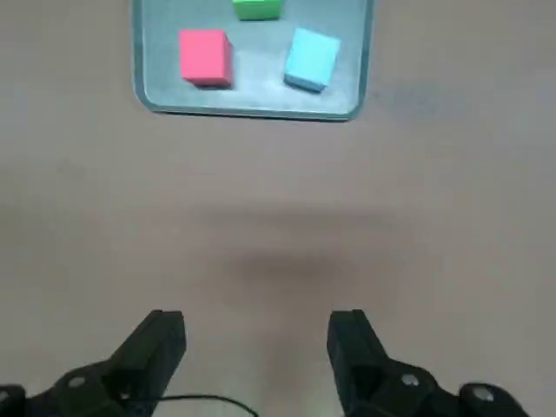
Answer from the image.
Point (523, 134) is how far from the camera?
A) 96 mm
B) 519 mm
C) 169 mm
D) 296 mm
B

Determine the distance from point (95, 202) to point (168, 212).
A) 199 mm
B) 121 mm
C) 74 mm
B

If you stretched a string from point (532, 211) straight to point (301, 263), how long would it be?
A) 165 mm
B) 590 mm
C) 253 mm
D) 386 mm
D

I'd like to know the distance between point (142, 307) and point (266, 223).
A) 86 mm
B) 461 mm
C) 263 mm
D) 150 mm
C

